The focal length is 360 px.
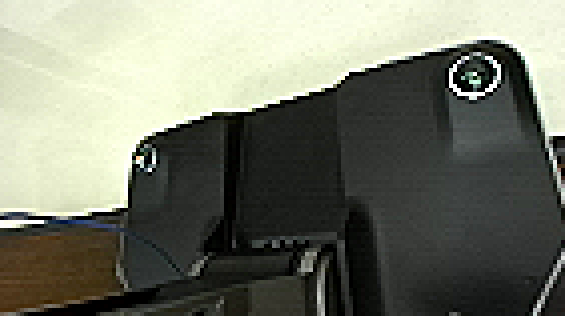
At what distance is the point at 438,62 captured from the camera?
456 millimetres

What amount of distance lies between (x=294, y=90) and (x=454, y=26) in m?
0.369

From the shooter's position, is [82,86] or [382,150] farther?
[82,86]

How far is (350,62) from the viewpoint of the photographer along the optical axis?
831 mm

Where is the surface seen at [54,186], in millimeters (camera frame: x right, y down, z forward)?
(-789, 97, 1247)

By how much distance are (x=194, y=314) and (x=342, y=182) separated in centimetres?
28.5

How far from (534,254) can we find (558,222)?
40 mm

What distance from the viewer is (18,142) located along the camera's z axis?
1298mm

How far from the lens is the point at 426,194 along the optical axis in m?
0.425

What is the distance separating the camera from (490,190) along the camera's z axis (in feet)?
1.313

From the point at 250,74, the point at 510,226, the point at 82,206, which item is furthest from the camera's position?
the point at 82,206

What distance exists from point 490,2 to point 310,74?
39.4 centimetres

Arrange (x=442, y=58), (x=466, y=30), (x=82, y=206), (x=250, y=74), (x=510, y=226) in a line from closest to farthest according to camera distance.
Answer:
(x=510, y=226) < (x=442, y=58) < (x=466, y=30) < (x=250, y=74) < (x=82, y=206)

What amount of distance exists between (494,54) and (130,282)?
2.122 feet

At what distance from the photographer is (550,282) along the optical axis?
0.347 m

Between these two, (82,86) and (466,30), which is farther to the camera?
(82,86)

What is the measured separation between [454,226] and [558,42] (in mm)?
491

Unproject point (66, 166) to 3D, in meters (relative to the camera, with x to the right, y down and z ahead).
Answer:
(-0.740, 0.028, 1.235)

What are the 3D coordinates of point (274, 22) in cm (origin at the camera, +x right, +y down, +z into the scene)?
(-2.1, -35.4, 94.0)

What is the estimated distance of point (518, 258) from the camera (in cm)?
37.0

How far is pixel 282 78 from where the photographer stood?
903mm

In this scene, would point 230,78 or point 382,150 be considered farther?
point 230,78

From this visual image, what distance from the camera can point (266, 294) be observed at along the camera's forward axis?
0.323 metres
